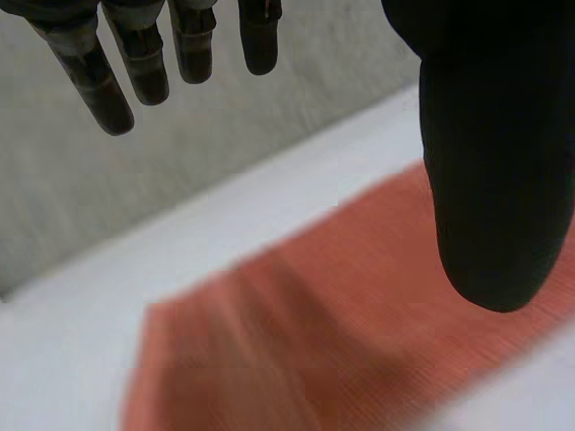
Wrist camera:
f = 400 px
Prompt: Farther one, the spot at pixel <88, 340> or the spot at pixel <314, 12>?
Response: The spot at pixel <314, 12> is the more distant one.

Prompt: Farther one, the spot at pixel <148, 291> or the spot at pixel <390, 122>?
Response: The spot at pixel <390, 122> is the more distant one.

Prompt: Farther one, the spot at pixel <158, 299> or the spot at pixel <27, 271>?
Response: The spot at pixel <27, 271> is the more distant one.

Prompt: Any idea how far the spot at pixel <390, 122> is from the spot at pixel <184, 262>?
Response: ~0.346 m

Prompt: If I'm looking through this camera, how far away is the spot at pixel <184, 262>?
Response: About 0.426 m.

